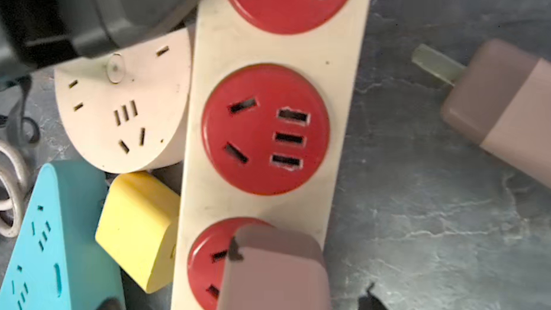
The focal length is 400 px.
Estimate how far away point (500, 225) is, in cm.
14.4
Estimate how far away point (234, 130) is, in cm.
10.9
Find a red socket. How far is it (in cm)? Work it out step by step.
Position in the image: (266, 132)
Endpoints: (220, 83), (312, 175)
Span in the image = √((312 − 220)² + (175 − 83)²) = 130 px
Real span ≈ 3.4 cm
Distance = focal length × real span ÷ span in the image = 400 × 3.4 ÷ 130 = 10.5 cm
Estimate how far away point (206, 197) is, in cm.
11.7
